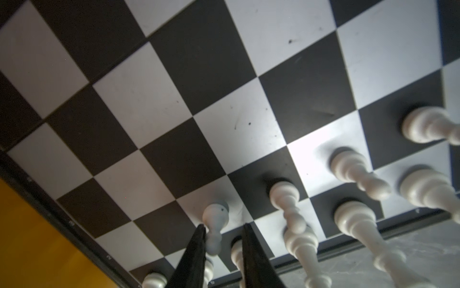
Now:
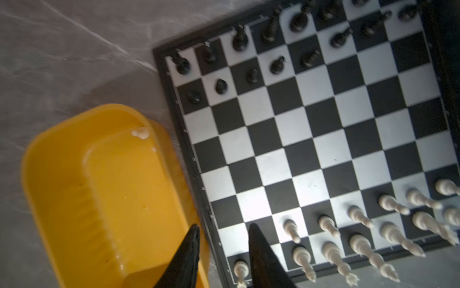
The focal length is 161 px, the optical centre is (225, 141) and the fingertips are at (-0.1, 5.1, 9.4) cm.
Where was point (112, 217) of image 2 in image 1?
out of view
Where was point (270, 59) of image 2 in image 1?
out of view
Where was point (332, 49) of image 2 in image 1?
out of view
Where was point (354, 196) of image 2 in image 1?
[343, 126]
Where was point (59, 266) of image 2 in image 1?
out of view
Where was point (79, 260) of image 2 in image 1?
out of view
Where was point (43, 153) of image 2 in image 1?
out of view
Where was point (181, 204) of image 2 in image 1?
out of view
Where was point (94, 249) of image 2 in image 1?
out of view
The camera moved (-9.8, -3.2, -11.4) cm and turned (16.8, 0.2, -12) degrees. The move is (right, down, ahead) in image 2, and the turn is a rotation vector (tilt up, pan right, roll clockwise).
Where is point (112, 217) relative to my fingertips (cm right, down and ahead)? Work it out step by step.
In image 1: out of view, so can't triangulate
Estimated depth ≈ 23.8 cm
Right of the camera ≈ -16.7 cm
Down from the camera ≈ 10.5 cm
From the fingertips = (right, down, depth) − fingertips = (-16.7, 10.5, 23.8) − (-0.1, 5.1, 9.4) = (-16.6, 5.4, 14.4) cm
Between the fingers? no
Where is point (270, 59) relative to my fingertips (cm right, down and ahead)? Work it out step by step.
In image 1: out of view, so can't triangulate
Estimated depth ≈ 19.2 cm
Right of the camera ≈ 5.4 cm
Down from the camera ≈ -9.1 cm
From the fingertips = (right, down, depth) − fingertips = (5.4, -9.1, 19.2) − (-0.1, 5.1, 9.4) = (5.5, -14.2, 9.8) cm
Between the fingers? no
